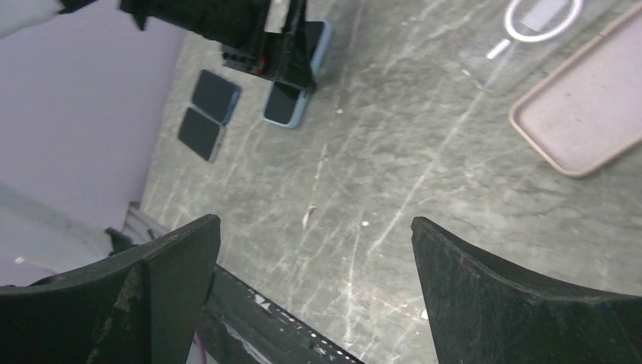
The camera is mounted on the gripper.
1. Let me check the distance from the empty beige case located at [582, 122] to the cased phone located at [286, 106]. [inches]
about 13.0 in
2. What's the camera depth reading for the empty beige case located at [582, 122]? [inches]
about 9.6 in
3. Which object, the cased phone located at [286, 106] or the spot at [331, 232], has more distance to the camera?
the cased phone located at [286, 106]
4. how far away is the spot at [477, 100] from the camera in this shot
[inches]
about 11.8 in
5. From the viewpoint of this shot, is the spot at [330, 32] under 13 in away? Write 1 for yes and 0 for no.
0
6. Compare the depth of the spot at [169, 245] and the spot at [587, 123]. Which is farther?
the spot at [587, 123]
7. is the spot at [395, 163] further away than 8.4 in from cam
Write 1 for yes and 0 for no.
1
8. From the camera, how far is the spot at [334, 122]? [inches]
about 16.0 in
